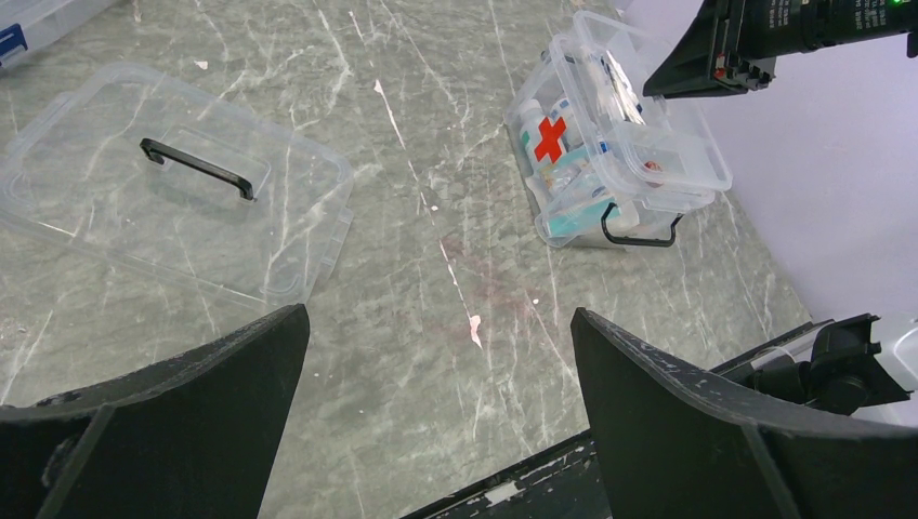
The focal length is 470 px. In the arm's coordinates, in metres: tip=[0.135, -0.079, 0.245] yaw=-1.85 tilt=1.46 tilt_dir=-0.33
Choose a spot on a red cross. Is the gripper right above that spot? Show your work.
Red cross: at (549, 148)
Where the gripper would land: (297, 444)
Gap right in the picture ≈ 0.201 m
Gap up in the picture ≈ 0.323 m
Picture right, in the arm's axes = (cos(yaw), sin(yaw)) = (cos(-1.85), sin(-1.85)) = (-0.276, -0.961)
Picture up, in the arm's axes = (-sin(yaw), cos(yaw)) = (0.961, -0.276)
Move = gap right × picture right + gap up × picture up = 0.201 × (-0.276, -0.961) + 0.323 × (0.961, -0.276) = (0.255, -0.282) m
New position = tip + move = (0.135, -0.079) + (0.255, -0.282) = (0.390, -0.361) m
Distance to move = √(0.255² + (-0.282)²) = 0.380 m
Lined up (within 0.02 m)? 0.380 ≥ 0.02, so no
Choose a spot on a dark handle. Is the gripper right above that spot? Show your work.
Dark handle: at (154, 148)
Where the gripper would land: (297, 444)
Gap right in the picture ≈ -0.144 m
Gap up in the picture ≈ 0.177 m
Picture right, in the arm's axes = (cos(yaw), sin(yaw)) = (cos(-1.85), sin(-1.85)) = (-0.276, -0.961)
Picture up, in the arm's axes = (-sin(yaw), cos(yaw)) = (0.961, -0.276)
Move = gap right × picture right + gap up × picture up = -0.144 × (-0.276, -0.961) + 0.177 × (0.961, -0.276) = (0.210, 0.090) m
New position = tip + move = (0.135, -0.079) + (0.210, 0.090) = (0.345, 0.011) m
Distance to move = √(0.210² + 0.090²) = 0.228 m
Lined up (within 0.02 m)? 0.228 ≥ 0.02, so no
